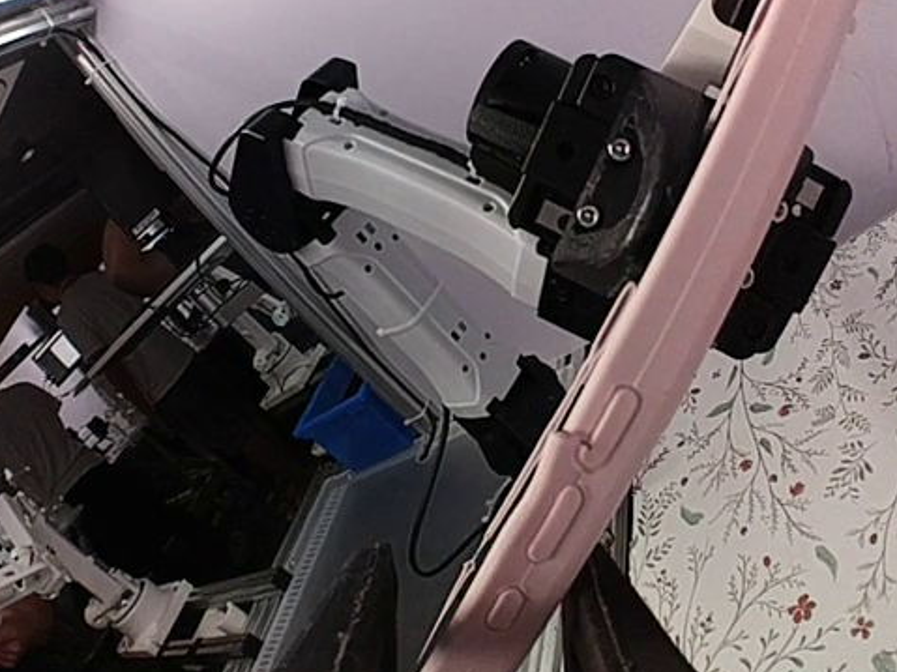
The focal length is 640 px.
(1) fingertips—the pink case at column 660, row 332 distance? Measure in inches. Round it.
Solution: Roughly 2 in.
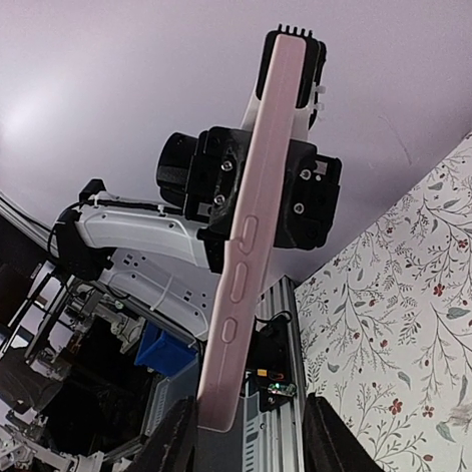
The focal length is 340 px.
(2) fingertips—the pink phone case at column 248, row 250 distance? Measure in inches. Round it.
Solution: Roughly 2 in.
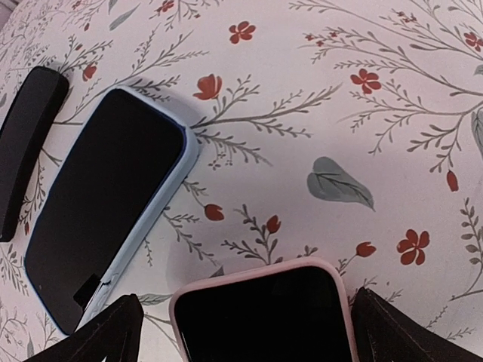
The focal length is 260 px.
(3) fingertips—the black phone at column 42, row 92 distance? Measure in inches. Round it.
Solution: Roughly 8 in.
